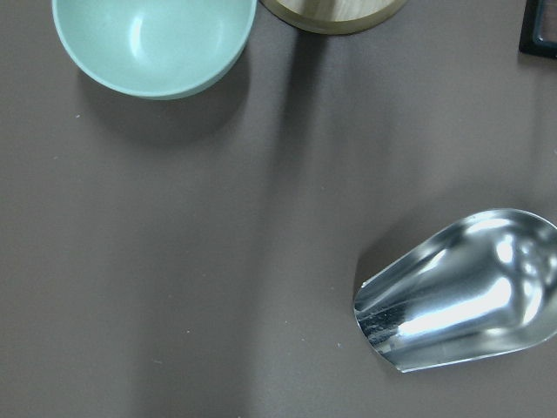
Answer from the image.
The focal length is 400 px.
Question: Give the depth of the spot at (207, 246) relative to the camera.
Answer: 0.31 m

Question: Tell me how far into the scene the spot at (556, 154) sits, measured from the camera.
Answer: 0.32 m

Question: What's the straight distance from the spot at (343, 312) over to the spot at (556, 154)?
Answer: 0.21 m

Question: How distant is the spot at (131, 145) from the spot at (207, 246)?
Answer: 0.10 m

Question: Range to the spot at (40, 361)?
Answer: 0.31 m

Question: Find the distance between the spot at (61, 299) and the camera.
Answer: 0.31 m

